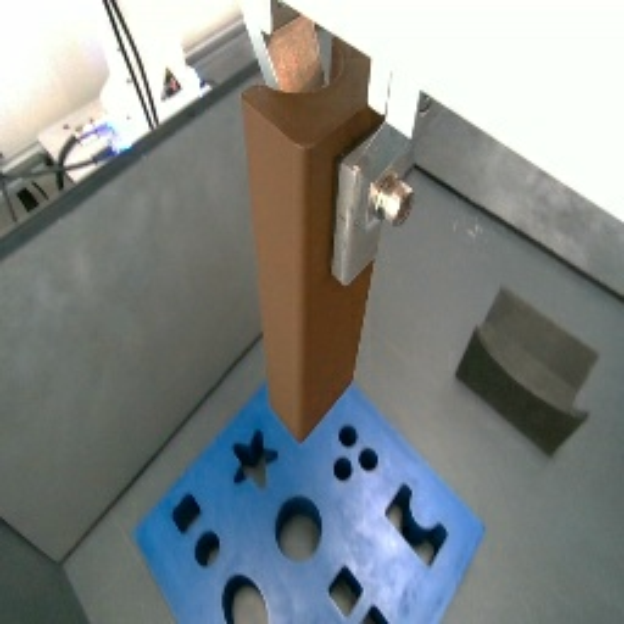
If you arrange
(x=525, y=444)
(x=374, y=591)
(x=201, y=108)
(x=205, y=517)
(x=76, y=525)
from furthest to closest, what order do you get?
(x=201, y=108) → (x=525, y=444) → (x=76, y=525) → (x=205, y=517) → (x=374, y=591)

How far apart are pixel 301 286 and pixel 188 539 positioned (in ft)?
0.915

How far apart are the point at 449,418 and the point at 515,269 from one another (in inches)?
8.54

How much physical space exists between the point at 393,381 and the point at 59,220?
1.272ft

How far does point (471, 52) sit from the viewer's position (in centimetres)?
7.0

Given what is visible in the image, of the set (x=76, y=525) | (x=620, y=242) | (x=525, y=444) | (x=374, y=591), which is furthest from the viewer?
(x=620, y=242)

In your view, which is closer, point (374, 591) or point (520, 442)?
point (374, 591)

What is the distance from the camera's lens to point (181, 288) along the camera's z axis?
17.36 inches

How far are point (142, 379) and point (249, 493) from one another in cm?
15.8

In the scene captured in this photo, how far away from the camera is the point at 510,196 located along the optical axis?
572 millimetres

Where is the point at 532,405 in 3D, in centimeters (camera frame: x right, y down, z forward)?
(24.2, 7.3, 40.2)

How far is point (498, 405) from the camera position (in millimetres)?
441

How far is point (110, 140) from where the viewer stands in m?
0.620

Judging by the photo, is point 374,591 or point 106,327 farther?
point 106,327

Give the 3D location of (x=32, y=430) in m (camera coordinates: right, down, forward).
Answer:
(-0.262, 0.084, 0.365)

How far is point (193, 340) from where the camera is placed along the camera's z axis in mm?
450

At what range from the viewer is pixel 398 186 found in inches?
4.64

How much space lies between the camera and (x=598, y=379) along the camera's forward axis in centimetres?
46.3

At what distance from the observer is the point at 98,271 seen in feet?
1.294

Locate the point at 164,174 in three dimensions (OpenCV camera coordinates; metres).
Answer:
(-0.158, -0.119, 0.429)

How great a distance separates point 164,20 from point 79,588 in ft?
1.816

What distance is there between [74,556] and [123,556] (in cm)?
5.0

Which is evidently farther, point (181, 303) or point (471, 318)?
point (471, 318)
